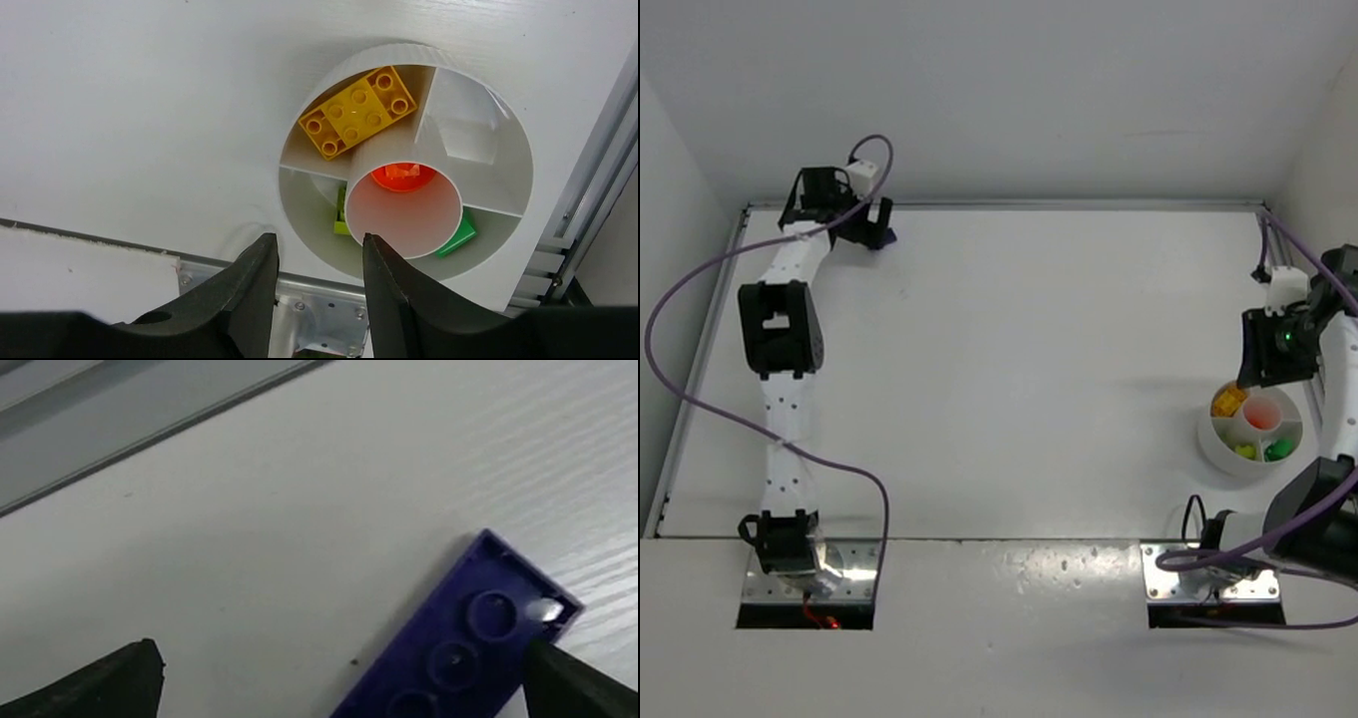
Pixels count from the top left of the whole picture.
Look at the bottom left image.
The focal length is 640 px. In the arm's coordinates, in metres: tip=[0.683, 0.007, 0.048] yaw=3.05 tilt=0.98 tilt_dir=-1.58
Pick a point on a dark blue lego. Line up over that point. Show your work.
Dark blue lego: pixel (456, 665)
Going straight down, the gripper lands at: (352, 659)
Error right in the picture ≈ 0.027 m
Error up in the picture ≈ -0.003 m
Picture right, in the arm's axes = (cos(yaw), sin(yaw)) = (cos(3.05), sin(3.05)) = (-0.996, 0.091)
Picture up, in the arm's axes = (-sin(yaw), cos(yaw)) = (-0.091, -0.996)
Move = error right * picture right + error up * picture up = 0.027 * (-0.996, 0.091) + (-0.003) * (-0.091, -0.996) = (-0.027, 0.005) m
Target = tip + move = (0.683, 0.007) + (-0.027, 0.005) = (0.656, 0.012) m
Distance to move = sqrt((-0.027)^2 + 0.005^2) = 0.027 m
Lined up already (within 0.02 m)? 0.027 >= 0.02, so no
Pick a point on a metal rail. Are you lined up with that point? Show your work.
Metal rail: pixel (168, 372)
Going straight down, the gripper lands at: (352, 659)
Error right in the picture ≈ -0.055 m
Error up in the picture ≈ 0.084 m
Picture right, in the arm's axes = (cos(yaw), sin(yaw)) = (cos(3.05), sin(3.05)) = (-0.996, 0.091)
Picture up, in the arm's axes = (-sin(yaw), cos(yaw)) = (-0.091, -0.996)
Move = error right * picture right + error up * picture up = -0.055 * (-0.996, 0.091) + 0.084 * (-0.091, -0.996) = (0.047, -0.089) m
Target = tip + move = (0.683, 0.007) + (0.047, -0.089) = (0.730, -0.082) m
Distance to move = sqrt(0.047^2 + (-0.089)^2) = 0.101 m
Lined up (within 0.02 m)? 0.101 >= 0.02, so no
